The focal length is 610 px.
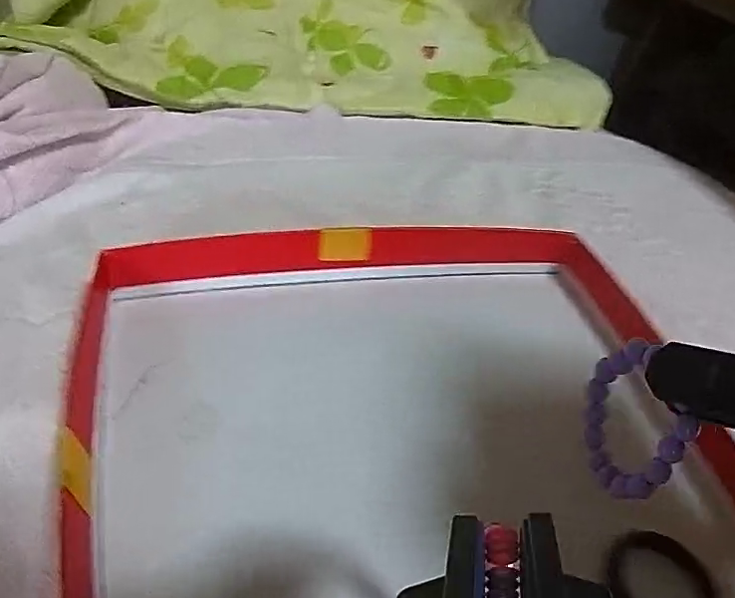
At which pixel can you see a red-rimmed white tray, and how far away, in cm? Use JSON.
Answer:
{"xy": [332, 242], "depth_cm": 31.7}

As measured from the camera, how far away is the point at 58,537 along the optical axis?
0.164 metres

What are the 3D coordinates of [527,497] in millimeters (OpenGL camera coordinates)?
(62, -78, -226)

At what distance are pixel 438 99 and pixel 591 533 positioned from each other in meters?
0.475

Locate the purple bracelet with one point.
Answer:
(627, 425)

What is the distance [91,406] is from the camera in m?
0.228

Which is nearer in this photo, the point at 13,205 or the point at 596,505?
the point at 596,505

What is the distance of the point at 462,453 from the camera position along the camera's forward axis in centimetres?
24.1

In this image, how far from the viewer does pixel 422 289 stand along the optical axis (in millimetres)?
324

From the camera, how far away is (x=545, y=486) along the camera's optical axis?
23.1 cm

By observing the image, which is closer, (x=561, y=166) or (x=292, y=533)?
(x=292, y=533)

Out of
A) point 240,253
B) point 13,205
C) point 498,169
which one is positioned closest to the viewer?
point 240,253

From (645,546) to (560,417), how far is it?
0.240 ft

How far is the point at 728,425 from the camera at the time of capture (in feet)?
0.515

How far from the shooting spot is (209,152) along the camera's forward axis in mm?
459

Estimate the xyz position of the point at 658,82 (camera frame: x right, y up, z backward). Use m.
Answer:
(0.513, 0.417, -0.989)

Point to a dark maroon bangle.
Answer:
[662, 589]

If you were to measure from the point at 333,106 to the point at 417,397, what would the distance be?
366mm

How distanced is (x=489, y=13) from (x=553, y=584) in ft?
2.655

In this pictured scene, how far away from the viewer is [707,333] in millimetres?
353
